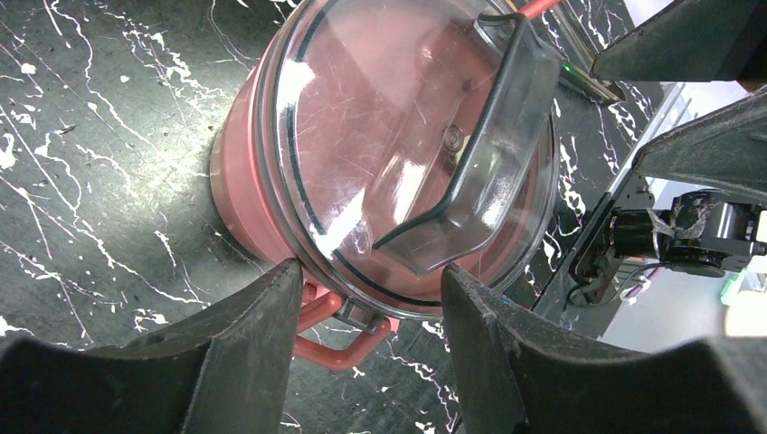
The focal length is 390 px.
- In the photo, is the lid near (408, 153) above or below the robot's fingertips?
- above
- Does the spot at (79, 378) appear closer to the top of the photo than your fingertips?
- no
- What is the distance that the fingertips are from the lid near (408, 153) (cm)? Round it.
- 5 centimeters
